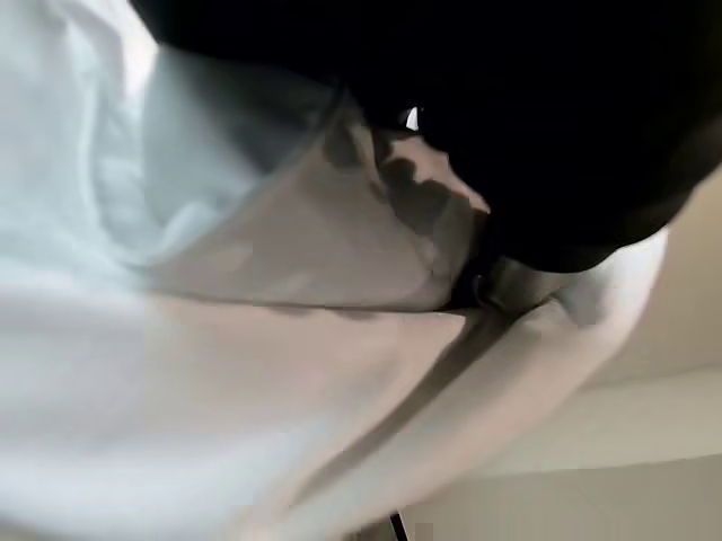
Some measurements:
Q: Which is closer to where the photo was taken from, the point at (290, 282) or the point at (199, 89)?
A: The point at (199, 89) is in front.
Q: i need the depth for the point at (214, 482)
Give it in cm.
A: Close to 10.6 centimeters.
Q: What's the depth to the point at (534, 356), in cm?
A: It's roughly 12.5 centimeters from the lens.
